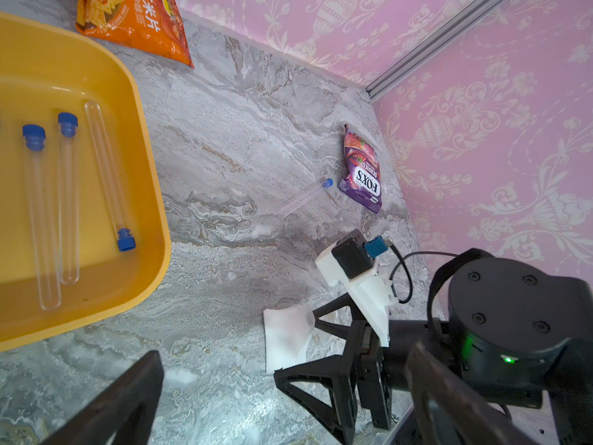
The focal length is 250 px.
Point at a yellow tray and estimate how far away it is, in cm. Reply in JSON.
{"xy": [20, 67], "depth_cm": 23.6}
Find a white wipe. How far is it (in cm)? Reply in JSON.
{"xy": [287, 323], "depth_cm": 36.2}
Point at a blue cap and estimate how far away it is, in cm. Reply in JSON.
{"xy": [127, 241], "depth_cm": 25.2}
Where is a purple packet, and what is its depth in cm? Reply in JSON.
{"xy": [359, 184], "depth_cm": 54.1}
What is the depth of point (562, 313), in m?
0.138
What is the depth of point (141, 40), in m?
0.318
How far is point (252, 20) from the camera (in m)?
0.479
